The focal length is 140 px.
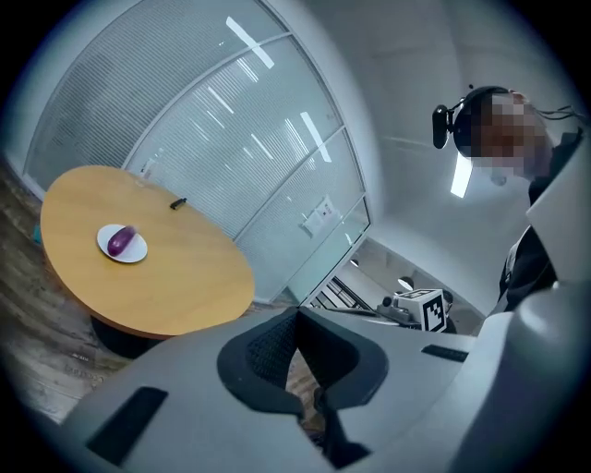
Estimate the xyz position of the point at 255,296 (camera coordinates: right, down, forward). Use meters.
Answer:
(-0.540, 0.809, 1.835)

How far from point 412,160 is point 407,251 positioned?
1.575m

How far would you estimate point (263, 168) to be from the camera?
1127mm

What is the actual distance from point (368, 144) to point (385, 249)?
1.921 metres

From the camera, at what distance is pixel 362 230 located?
2.656 metres

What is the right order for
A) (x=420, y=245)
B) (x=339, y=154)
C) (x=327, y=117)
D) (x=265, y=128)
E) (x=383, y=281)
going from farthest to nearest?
1. (x=383, y=281)
2. (x=420, y=245)
3. (x=339, y=154)
4. (x=327, y=117)
5. (x=265, y=128)

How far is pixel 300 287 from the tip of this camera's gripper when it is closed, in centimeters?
238.7

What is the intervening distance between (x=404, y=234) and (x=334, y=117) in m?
2.416

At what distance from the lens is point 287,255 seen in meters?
1.788

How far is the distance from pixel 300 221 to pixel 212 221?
939mm

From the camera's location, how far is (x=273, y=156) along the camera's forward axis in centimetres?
111.8

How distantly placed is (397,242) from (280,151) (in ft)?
8.413

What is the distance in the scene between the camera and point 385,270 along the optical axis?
4322 millimetres

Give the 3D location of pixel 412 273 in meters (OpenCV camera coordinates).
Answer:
(3.615, 1.092, 3.463)

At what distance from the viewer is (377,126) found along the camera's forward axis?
1506 millimetres

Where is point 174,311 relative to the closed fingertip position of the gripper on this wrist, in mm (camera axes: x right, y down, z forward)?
(-304, 129, 149)

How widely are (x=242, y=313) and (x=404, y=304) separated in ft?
1.585

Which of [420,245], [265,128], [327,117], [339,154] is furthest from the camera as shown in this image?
[420,245]

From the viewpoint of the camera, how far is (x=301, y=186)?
1405mm

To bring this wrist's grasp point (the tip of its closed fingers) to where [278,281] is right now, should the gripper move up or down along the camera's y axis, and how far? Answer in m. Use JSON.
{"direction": "down", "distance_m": 0.564}

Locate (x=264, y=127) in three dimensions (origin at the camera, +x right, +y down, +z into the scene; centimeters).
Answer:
(-24.0, -90.8, 95.1)

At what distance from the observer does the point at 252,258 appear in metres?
1.507

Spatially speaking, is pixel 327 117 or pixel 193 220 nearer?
pixel 193 220

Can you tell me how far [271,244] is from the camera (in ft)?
5.098

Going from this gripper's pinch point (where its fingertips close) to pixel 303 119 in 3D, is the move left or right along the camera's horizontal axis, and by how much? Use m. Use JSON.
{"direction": "right", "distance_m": 0.079}

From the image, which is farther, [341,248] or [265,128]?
[341,248]

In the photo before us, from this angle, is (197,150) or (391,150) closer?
(197,150)
